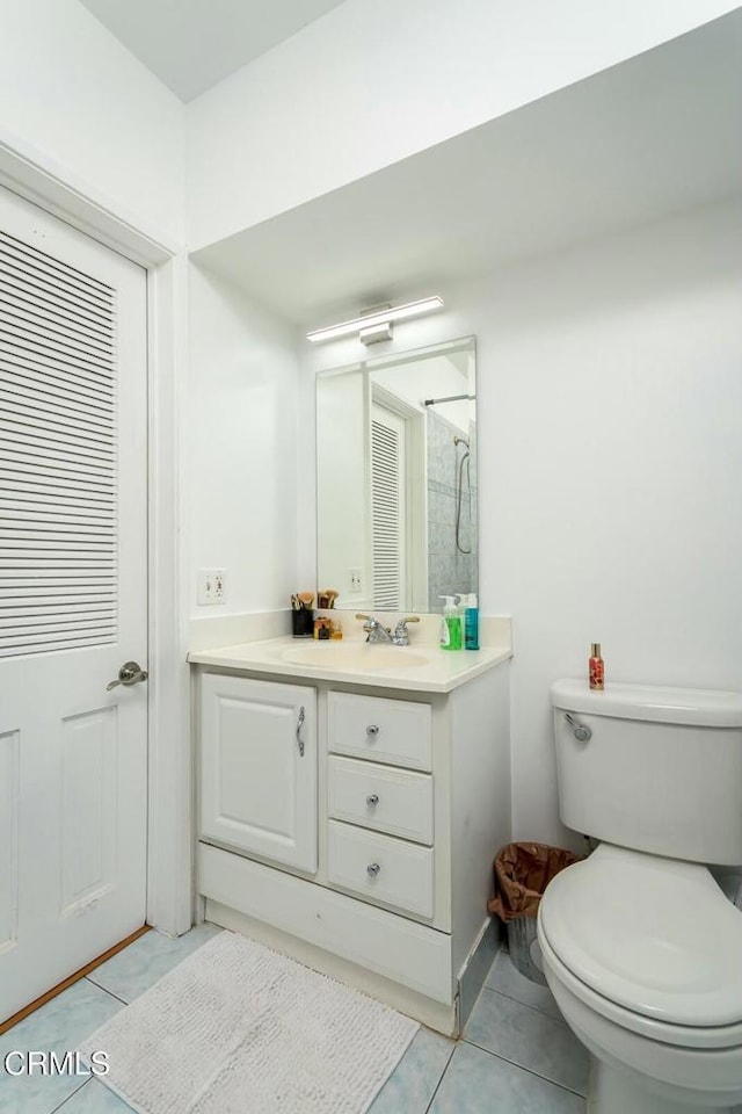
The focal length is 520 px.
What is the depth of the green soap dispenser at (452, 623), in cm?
173.1
